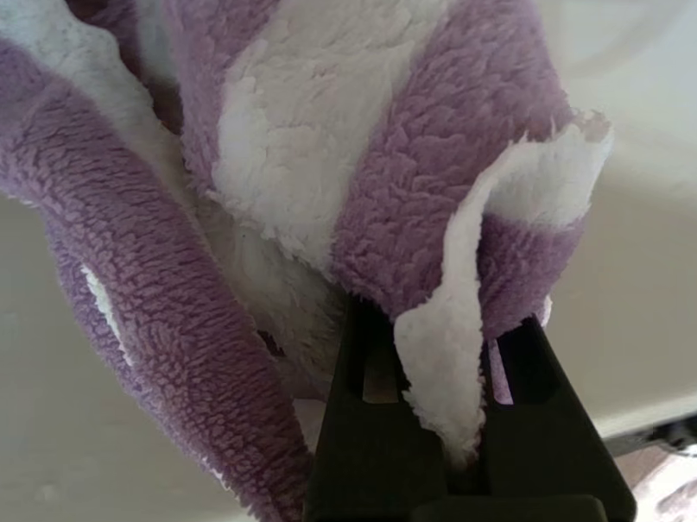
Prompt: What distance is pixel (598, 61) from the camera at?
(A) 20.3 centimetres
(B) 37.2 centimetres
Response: A

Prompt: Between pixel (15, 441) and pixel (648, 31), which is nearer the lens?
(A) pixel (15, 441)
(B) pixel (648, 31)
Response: A

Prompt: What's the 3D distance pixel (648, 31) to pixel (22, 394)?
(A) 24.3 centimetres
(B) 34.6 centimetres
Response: A

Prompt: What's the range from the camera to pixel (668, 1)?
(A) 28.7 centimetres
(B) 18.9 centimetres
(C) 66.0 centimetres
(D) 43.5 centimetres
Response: B

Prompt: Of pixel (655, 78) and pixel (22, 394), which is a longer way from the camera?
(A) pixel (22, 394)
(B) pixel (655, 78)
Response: B

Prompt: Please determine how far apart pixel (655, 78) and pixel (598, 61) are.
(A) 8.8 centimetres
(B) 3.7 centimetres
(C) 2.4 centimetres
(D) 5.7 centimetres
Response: C

